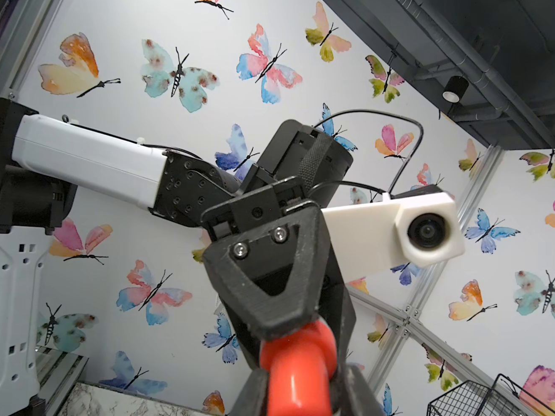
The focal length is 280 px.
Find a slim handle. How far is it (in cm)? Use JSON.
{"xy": [298, 406], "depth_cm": 7.1}
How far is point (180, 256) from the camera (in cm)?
65.2
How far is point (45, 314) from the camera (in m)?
0.58
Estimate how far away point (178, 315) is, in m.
0.68
